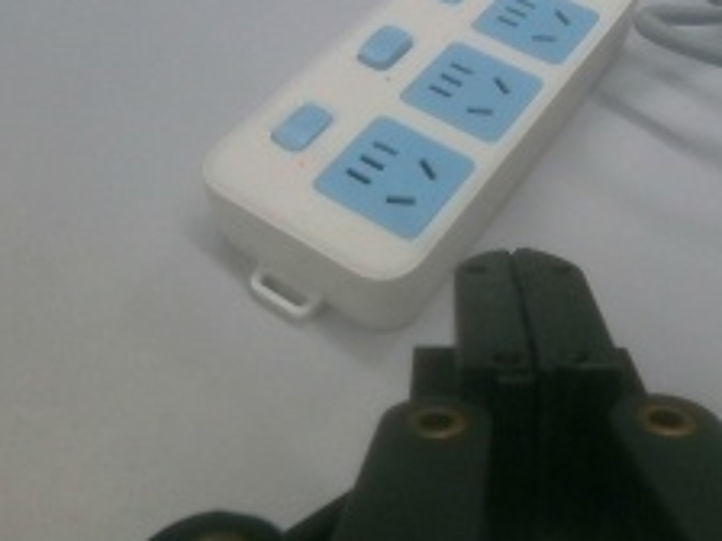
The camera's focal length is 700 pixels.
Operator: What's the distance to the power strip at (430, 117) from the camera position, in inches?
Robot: Roughly 8 in.
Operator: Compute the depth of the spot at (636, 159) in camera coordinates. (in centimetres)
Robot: Roughly 24 cm.
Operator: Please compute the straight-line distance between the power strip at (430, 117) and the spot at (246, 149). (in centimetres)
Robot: About 5 cm.
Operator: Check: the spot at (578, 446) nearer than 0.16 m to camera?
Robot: yes
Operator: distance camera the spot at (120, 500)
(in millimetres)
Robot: Roughly 183 mm.
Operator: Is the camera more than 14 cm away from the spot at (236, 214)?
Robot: yes
